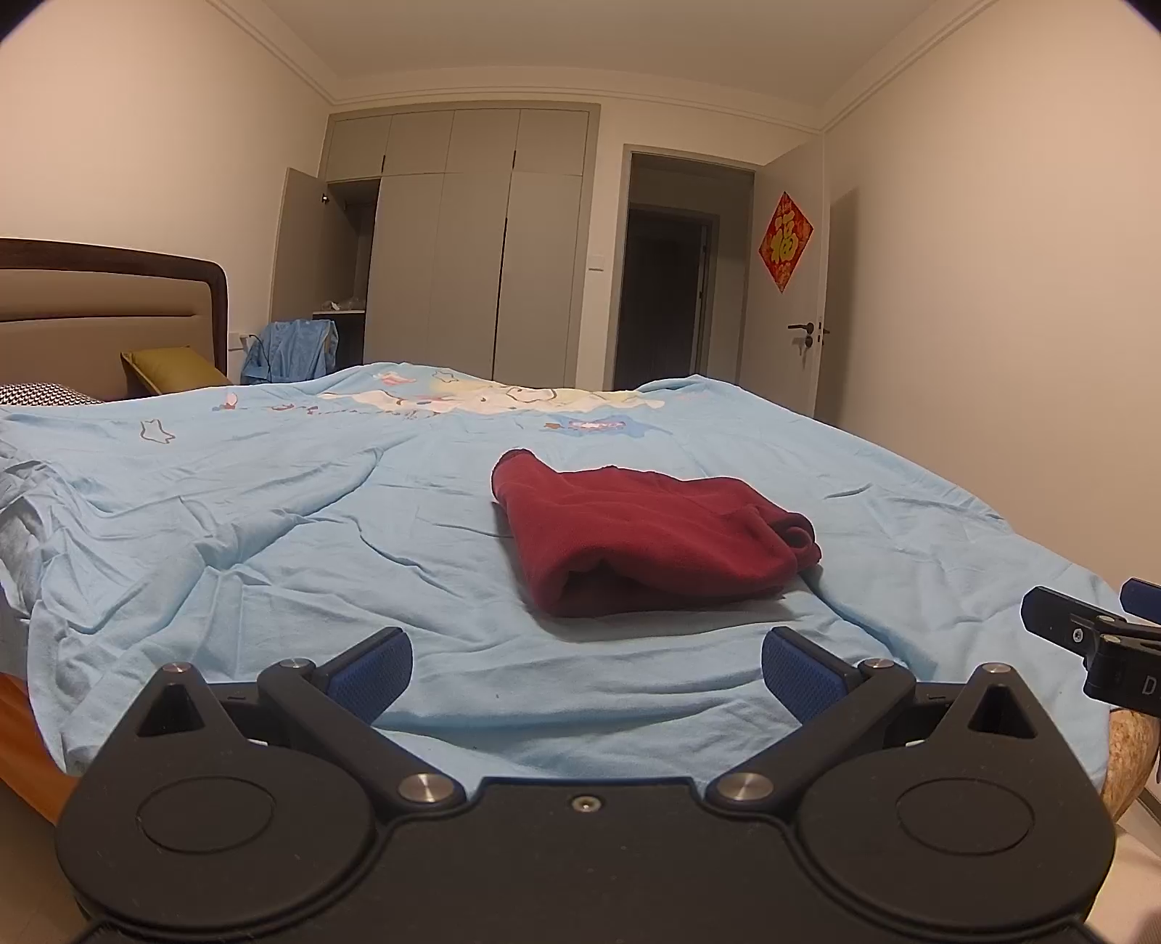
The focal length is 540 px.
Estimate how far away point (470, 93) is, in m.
2.716
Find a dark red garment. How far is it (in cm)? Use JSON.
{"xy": [610, 539], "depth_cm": 33.8}
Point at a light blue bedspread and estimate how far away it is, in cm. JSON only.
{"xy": [227, 529], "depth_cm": 33.7}
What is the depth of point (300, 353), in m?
2.580
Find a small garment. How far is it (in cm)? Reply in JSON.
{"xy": [292, 352], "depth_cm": 257.0}
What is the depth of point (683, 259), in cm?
454.4
